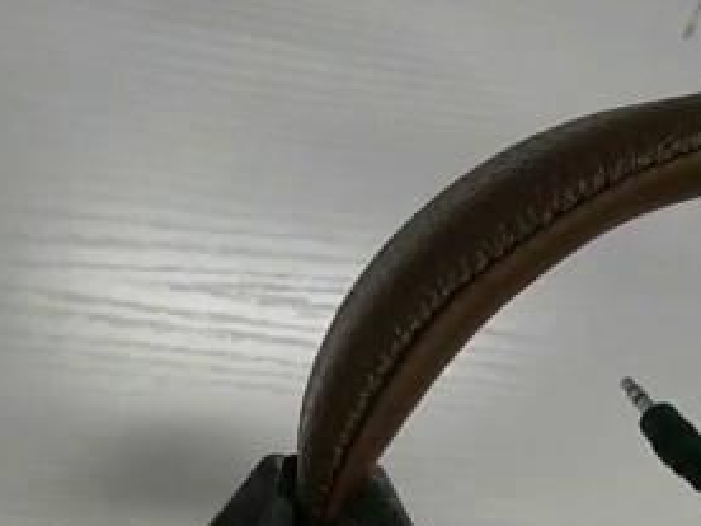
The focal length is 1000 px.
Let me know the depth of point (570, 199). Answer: The depth of point (570, 199) is 12.0 cm.
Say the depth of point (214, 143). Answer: From where the picture was taken, point (214, 143) is about 29.8 cm away.
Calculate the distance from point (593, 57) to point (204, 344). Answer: In the real scene, point (593, 57) and point (204, 344) are separated by 17.6 cm, point to point.
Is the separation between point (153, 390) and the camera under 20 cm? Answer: no
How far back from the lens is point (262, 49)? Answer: The range from the camera to point (262, 49) is 31.1 cm.
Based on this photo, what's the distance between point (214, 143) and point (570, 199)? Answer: Measured in 3D, the distance from point (214, 143) to point (570, 199) is 19.2 cm.
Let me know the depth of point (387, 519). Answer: Seen from the camera, point (387, 519) lies at a depth of 11.3 cm.
